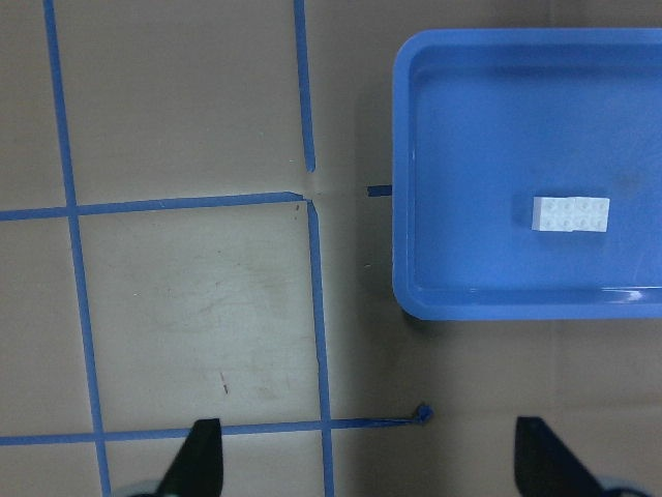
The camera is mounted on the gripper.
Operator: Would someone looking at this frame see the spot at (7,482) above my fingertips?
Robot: No.
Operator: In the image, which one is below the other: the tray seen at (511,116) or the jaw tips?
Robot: The jaw tips appear below the tray seen at (511,116) in the image.
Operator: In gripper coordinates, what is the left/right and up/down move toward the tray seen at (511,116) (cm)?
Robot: Go 15.7 centimetres right and 15.1 centimetres up.
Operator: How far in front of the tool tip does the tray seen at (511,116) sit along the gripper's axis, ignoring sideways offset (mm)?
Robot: 323 millimetres forward.
